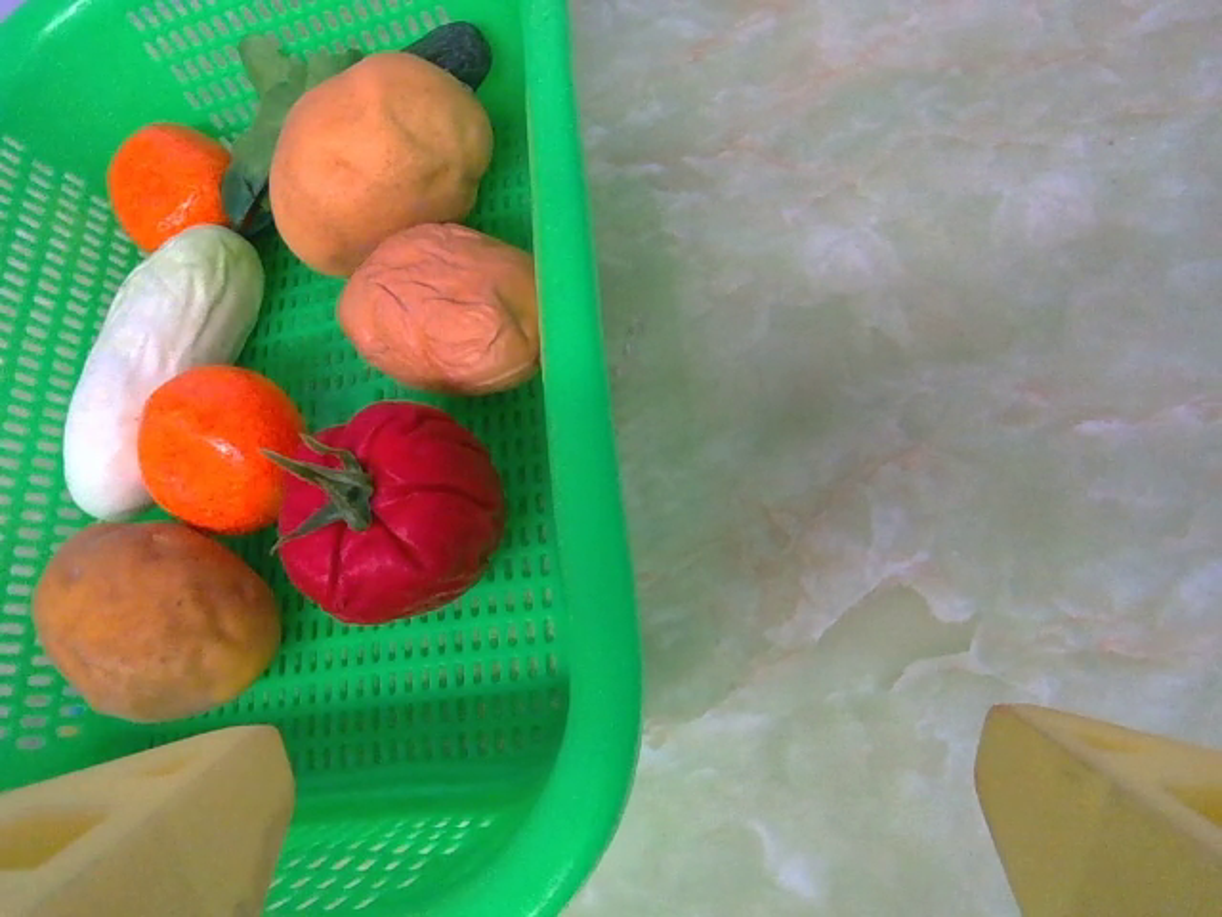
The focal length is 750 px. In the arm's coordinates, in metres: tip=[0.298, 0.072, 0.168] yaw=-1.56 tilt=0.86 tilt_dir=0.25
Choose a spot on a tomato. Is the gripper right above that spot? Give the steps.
Tomato: at (392, 512)
Where the gripper would land: (763, 759)
Error right in the image ≈ -0.095 m
Error up in the image ≈ 0.069 m
Image right, in the arm's axes = (cos(yaw), sin(yaw)) = (cos(-1.56), sin(-1.56)) = (0.011, -1.000)
Image up, in the arm's axes = (-sin(yaw), cos(yaw)) = (1.000, 0.011)
Move = error right · image right + error up · image up = -0.095 · (0.011, -1.000) + 0.069 · (1.000, 0.011) = (0.068, 0.096) m
Target = tip + move = (0.298, 0.072) + (0.068, 0.096) = (0.366, 0.168) m
Distance to move = √(0.068² + 0.096²) = 0.118 m
Lined up (within 0.02 m)? 0.118 ≥ 0.02, so no
